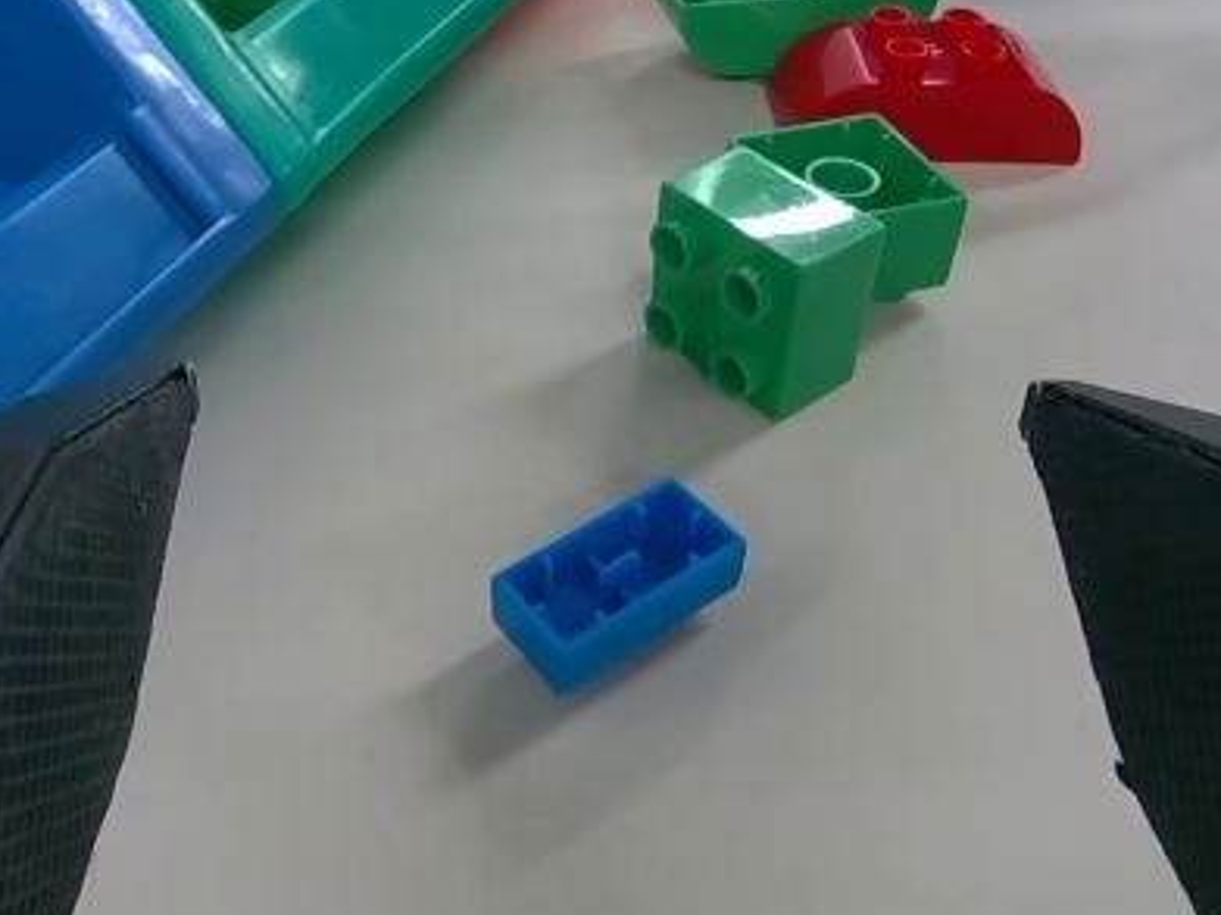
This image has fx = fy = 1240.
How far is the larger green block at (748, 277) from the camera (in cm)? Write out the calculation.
Physical size: about 3.9 cm
Edges: (655, 227), (861, 338)
Size in the image = sqrt((861 - 655)^2 + (338 - 227)^2) = 234 px
Distance from the camera = focal length * physical size / size in the image = 1240 * 3.9 / 234 = 20.7 cm
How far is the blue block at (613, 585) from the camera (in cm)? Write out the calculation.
Physical size: about 3.3 cm
Edges: (516, 644), (722, 520)
Size in the image = sqrt((722 - 516)^2 + (644 - 520)^2) = 240 px
Distance from the camera = focal length * physical size / size in the image = 1240 * 3.3 / 240 = 17.1 cm
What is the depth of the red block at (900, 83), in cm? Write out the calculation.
Physical size: about 5.9 cm
Edges: (776, 78), (1054, 90)
Size in the image = sqrt((1054 - 776)^2 + (90 - 78)^2) = 278 px
Distance from the camera = focal length * physical size / size in the image = 1240 * 5.9 / 278 = 26.3 cm
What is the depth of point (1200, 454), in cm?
7.9
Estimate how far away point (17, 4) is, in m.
0.184
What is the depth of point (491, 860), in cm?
14.5
